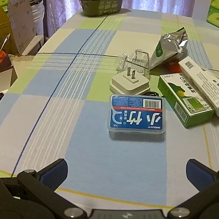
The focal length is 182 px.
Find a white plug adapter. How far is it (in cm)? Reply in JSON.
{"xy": [130, 83], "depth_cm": 32.4}
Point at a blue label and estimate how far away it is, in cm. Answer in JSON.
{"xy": [137, 117], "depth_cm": 25.8}
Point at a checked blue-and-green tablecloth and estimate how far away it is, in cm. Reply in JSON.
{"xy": [83, 97], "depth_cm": 33.3}
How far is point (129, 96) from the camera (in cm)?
26.7
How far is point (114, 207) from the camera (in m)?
0.205
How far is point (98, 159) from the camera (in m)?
0.249
